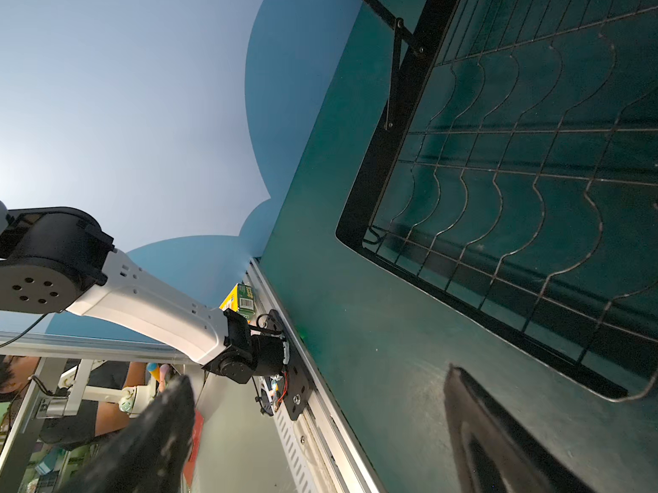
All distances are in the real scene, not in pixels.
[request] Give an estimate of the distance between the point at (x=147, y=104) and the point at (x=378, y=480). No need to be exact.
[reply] 70 cm
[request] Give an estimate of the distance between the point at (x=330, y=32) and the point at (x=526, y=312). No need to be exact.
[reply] 68 cm
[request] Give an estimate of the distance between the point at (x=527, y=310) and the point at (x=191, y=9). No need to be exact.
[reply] 71 cm
